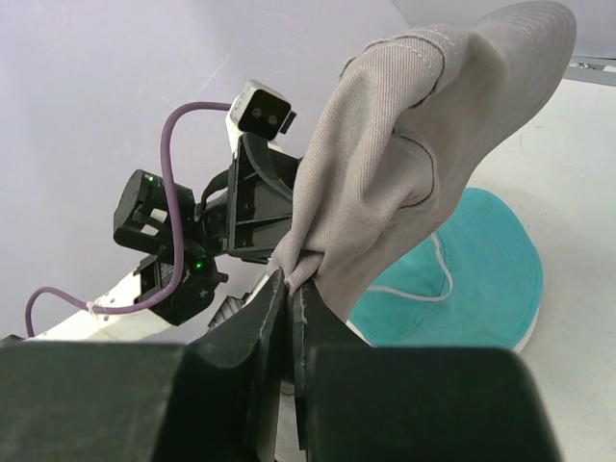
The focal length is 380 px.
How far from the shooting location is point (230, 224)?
29.0 centimetres

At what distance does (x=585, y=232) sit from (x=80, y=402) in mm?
580

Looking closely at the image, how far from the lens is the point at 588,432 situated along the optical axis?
1.326ft

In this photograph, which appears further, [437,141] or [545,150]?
[545,150]

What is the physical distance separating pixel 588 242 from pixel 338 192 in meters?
0.488

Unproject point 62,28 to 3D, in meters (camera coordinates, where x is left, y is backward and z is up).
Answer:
(0.358, -0.541, 0.303)

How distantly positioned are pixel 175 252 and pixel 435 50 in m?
0.289

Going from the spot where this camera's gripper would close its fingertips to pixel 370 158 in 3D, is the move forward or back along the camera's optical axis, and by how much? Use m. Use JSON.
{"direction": "back", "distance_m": 0.033}

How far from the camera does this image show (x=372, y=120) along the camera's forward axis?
4.54 inches

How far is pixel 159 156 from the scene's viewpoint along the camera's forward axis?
0.690 m

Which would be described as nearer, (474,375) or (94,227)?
(474,375)

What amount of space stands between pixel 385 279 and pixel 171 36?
526mm

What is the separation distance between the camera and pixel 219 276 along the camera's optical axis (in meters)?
0.395

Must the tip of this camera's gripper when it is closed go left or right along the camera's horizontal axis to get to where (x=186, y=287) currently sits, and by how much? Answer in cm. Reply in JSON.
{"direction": "left", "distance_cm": 11.7}

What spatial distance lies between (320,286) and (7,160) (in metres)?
0.672

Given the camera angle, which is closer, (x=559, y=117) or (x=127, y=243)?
(x=127, y=243)

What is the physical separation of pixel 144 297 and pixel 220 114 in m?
0.435

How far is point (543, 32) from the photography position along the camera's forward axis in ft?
0.544

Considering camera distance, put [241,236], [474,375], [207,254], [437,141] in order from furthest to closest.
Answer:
[207,254]
[241,236]
[437,141]
[474,375]

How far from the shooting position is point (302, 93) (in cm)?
76.3

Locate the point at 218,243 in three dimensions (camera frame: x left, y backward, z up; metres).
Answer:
(0.087, -0.362, -0.007)

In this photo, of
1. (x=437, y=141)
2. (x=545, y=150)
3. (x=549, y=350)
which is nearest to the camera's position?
(x=437, y=141)

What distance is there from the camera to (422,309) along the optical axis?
379mm

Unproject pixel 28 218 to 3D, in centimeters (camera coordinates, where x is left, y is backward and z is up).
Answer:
(47.9, -63.7, 3.1)

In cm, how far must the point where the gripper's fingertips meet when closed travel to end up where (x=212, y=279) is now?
25.5

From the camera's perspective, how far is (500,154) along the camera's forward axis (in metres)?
0.597

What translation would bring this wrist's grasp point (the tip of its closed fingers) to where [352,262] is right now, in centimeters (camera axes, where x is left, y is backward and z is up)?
(-2.3, 1.1, 0.7)
